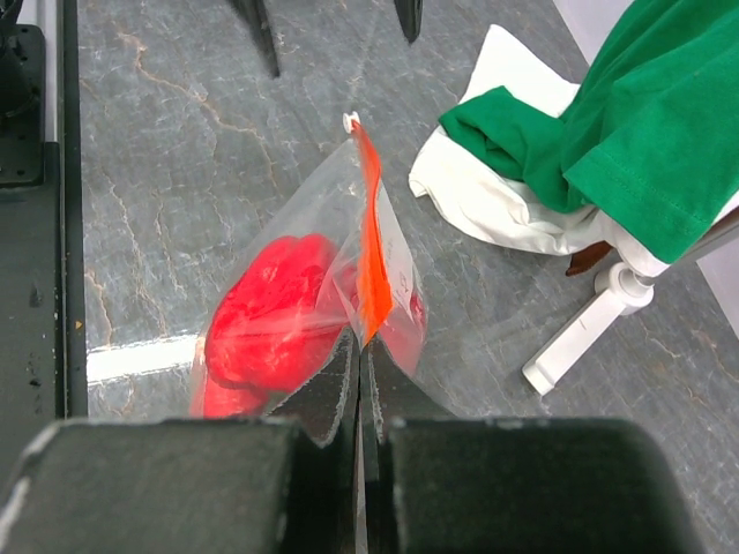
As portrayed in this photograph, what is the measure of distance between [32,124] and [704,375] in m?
0.757

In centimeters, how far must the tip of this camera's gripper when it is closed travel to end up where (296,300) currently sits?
7.6

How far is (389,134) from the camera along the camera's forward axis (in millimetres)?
543

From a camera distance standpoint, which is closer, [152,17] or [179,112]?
[179,112]

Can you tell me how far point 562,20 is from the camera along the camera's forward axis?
0.732 meters

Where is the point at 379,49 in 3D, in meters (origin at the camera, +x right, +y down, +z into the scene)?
(0.016, -0.306, 0.599)

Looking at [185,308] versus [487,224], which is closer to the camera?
[185,308]

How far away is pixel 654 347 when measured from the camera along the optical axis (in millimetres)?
510

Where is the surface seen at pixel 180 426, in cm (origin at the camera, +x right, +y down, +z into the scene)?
(-1.4, 1.2, 3.5)

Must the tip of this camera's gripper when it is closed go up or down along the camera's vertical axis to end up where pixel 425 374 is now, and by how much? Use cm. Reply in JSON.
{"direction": "down", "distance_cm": 7.2}

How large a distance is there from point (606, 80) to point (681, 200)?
0.185 m

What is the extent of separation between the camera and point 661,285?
1.806 feet

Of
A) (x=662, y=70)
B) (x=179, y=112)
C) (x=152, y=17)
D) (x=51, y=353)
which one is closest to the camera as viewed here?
(x=662, y=70)

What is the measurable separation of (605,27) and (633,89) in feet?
1.727

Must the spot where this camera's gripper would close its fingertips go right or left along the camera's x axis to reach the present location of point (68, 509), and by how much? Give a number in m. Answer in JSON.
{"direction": "left", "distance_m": 0.019}

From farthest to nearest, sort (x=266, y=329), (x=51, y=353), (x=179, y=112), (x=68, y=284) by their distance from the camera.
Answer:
(x=179, y=112), (x=68, y=284), (x=51, y=353), (x=266, y=329)

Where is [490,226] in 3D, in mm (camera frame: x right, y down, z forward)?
(134, -56, 491)

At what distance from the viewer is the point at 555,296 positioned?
50.6 centimetres

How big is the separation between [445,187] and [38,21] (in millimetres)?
479

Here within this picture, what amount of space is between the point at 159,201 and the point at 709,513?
62.3 centimetres

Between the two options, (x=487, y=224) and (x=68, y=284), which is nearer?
(x=68, y=284)

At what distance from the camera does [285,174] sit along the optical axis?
48.4 centimetres

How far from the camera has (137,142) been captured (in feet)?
1.501

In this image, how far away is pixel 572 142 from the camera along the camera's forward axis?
36.8cm

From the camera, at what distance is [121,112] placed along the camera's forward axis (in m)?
0.468

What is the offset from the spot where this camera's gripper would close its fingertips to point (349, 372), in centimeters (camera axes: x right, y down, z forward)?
(-0.2, 0.1, -4.3)

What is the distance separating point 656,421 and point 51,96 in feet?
2.337
